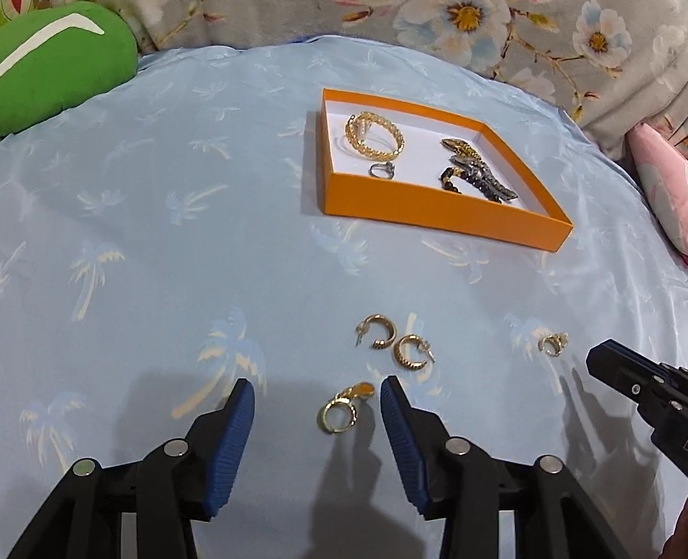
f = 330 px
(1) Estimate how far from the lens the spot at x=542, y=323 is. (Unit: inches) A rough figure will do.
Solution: 7
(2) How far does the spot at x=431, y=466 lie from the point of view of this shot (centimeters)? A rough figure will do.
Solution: 7
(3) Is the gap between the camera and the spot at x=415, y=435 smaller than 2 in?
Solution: No.
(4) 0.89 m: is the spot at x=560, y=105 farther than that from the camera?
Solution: No.
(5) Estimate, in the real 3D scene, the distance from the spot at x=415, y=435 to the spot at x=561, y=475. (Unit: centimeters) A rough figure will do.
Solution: 4
